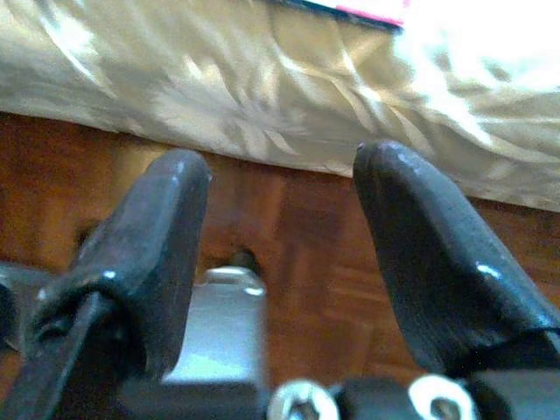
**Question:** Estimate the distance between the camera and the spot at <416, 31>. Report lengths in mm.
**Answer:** Somewhere near 258 mm.

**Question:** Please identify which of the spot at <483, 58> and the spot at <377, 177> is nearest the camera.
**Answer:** The spot at <377, 177>, by the look of it.

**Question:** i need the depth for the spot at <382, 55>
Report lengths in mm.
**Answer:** Estimated at 266 mm.

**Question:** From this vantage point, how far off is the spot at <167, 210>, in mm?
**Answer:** 64 mm from the camera.

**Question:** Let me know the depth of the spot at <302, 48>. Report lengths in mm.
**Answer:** Its depth is about 264 mm.

